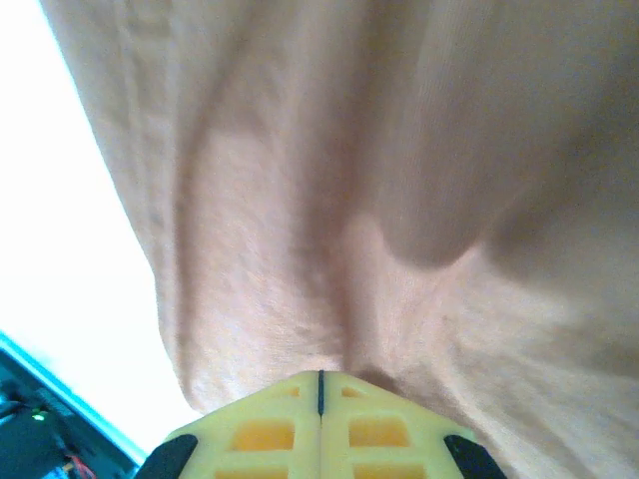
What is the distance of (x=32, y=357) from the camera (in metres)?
0.35

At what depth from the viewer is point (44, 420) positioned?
35.4 cm

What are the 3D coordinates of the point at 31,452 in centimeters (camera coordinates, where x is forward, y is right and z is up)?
(33.3, -24.7, -17.9)

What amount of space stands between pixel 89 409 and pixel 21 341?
0.10 m

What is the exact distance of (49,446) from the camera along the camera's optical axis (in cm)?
34.6

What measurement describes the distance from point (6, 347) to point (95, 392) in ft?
0.42

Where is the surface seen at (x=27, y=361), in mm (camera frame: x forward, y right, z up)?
(356, -268, -108)

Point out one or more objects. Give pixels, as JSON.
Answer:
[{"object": "pants", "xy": [399, 150]}]

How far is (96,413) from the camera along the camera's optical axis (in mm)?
325

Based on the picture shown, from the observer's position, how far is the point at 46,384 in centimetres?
34.8

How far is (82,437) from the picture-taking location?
1.124 feet

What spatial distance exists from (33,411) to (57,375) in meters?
0.05

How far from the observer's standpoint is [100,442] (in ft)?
1.08

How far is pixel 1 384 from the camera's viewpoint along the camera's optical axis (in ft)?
1.27
